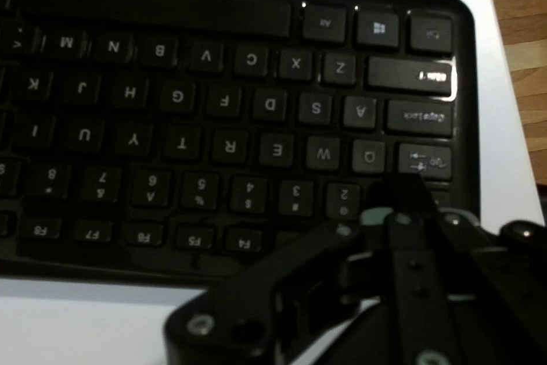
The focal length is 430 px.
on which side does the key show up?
left
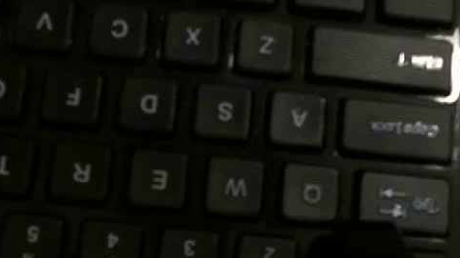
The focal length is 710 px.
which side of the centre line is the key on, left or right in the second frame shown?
right
